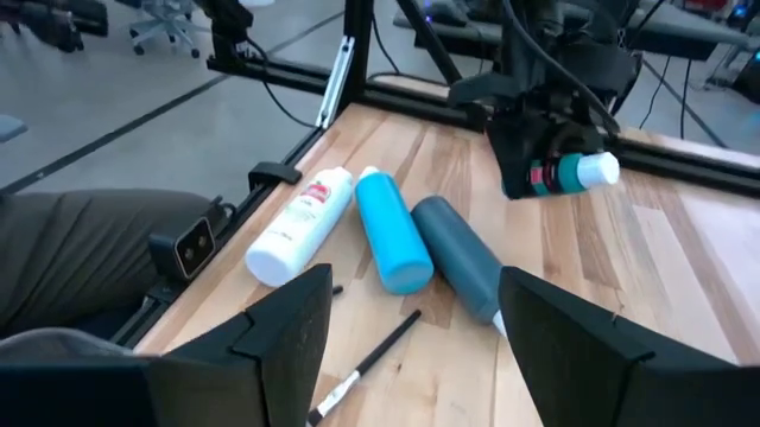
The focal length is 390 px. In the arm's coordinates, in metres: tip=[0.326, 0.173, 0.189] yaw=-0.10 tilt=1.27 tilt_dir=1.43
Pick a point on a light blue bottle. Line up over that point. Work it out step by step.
Light blue bottle: pixel (399, 253)
Where the gripper would land: below the picture
Offset right in the picture ≈ 0.024 m
Offset up in the picture ≈ 0.177 m
Picture right, in the arm's axes = (cos(yaw), sin(yaw)) = (cos(-0.10), sin(-0.10)) = (0.995, -0.100)
Picture up, in the arm's axes = (-sin(yaw), cos(yaw)) = (0.100, 0.995)
Move = offset right × picture right + offset up × picture up = 0.024 × (0.995, -0.100) + 0.177 × (0.100, 0.995) = (0.042, 0.174) m
Target = tip + move = (0.326, 0.173) + (0.042, 0.174) = (0.368, 0.347) m
Distance to move = √(0.042² + 0.174²) = 0.179 m
Lined up to begin with (within 0.02 m)? 0.179 ≥ 0.02, so no
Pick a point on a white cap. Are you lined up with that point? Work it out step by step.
White cap: pixel (597, 165)
Where the gripper would land: below the picture
Offset right in the picture ≈ 0.172 m
Offset up in the picture ≈ 0.194 m
Picture right, in the arm's axes = (cos(yaw), sin(yaw)) = (cos(-0.10), sin(-0.10)) = (0.995, -0.100)
Picture up, in the arm's axes = (-sin(yaw), cos(yaw)) = (0.100, 0.995)
Move = offset right × picture right + offset up × picture up = 0.172 × (0.995, -0.100) + 0.194 × (0.100, 0.995) = (0.191, 0.176) m
Target = tip + move = (0.326, 0.173) + (0.191, 0.176) = (0.517, 0.349) m
Distance to move = √(0.191² + 0.176²) = 0.260 m
Lined up (within 0.02 m)? 0.260 ≥ 0.02, so no
